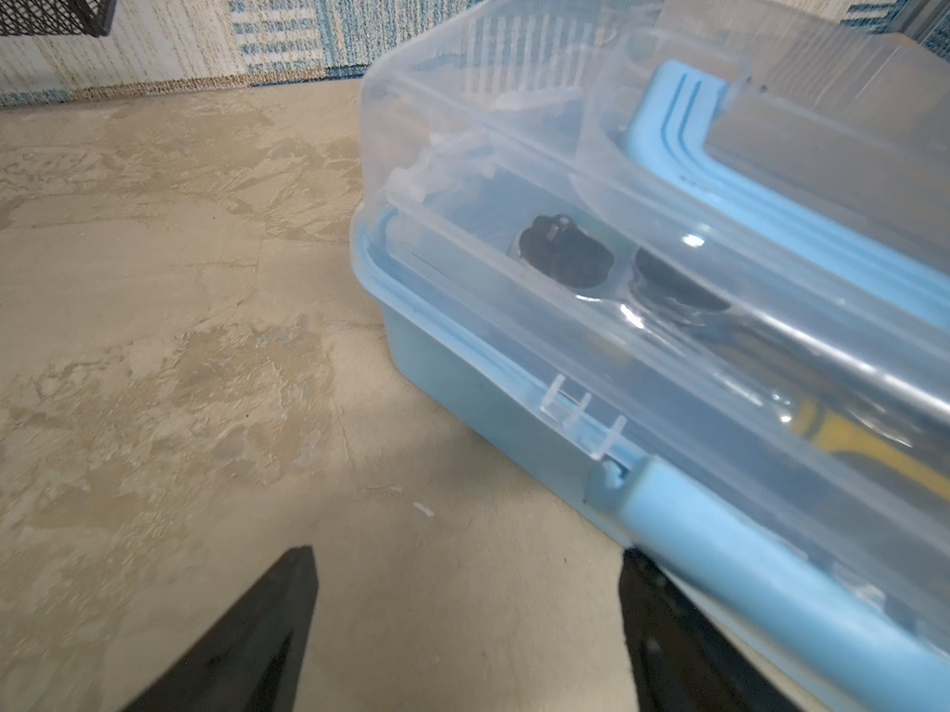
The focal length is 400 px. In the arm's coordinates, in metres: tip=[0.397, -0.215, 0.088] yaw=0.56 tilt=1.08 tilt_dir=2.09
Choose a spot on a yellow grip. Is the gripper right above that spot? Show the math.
Yellow grip: at (903, 469)
Going straight down, the gripper lands at: (448, 602)
Gap right in the picture: about 0.096 m
Gap up in the picture: about 0.015 m
Picture right, in the arm's axes = (cos(yaw), sin(yaw)) = (cos(0.56), sin(0.56)) = (0.847, 0.531)
Picture up, in the arm's axes = (-sin(yaw), cos(yaw)) = (-0.531, 0.847)
Move = gap right * picture right + gap up * picture up = 0.096 * (0.847, 0.531) + 0.015 * (-0.531, 0.847) = (0.073, 0.064) m
Goal = tip + move = (0.397, -0.215) + (0.073, 0.064) = (0.470, -0.151) m
Distance to move = sqrt(0.073^2 + 0.064^2) = 0.097 m
Lined up (within 0.02 m)? 0.097 >= 0.02, so no
